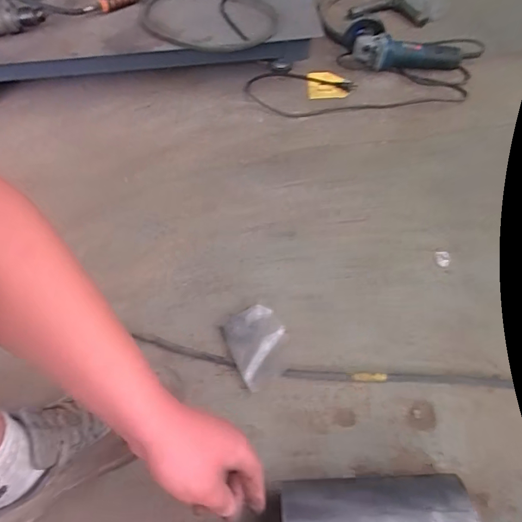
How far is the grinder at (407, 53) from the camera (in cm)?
100.7
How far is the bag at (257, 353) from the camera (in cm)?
59.7
